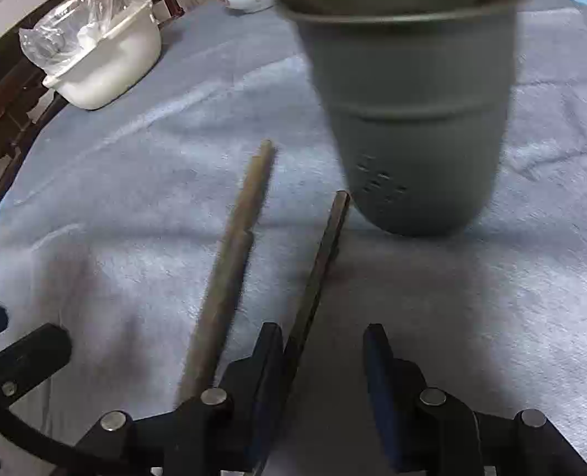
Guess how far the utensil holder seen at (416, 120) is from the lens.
3.5 in.

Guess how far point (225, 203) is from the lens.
7.5 in.

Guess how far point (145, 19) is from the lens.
13.1 in.

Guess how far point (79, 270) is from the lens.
8.3 in.

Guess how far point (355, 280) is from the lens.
5.5 in.

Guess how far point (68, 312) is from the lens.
7.7 in.

